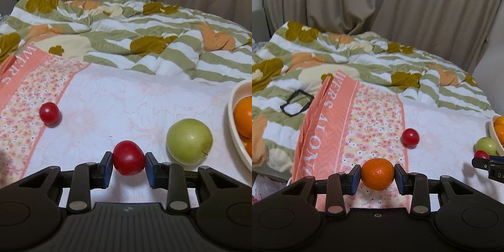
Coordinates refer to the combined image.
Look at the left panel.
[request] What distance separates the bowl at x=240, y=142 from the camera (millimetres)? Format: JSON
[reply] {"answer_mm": 175}
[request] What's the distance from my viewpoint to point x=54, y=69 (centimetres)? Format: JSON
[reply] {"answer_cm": 31.4}
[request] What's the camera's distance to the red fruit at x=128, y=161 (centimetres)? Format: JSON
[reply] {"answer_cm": 13.3}
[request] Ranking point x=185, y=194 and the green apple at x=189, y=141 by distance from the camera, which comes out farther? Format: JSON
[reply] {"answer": "green apple at x=189, y=141"}
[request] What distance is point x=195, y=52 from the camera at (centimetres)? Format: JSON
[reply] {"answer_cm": 58.6}
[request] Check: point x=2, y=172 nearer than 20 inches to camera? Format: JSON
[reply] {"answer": true}
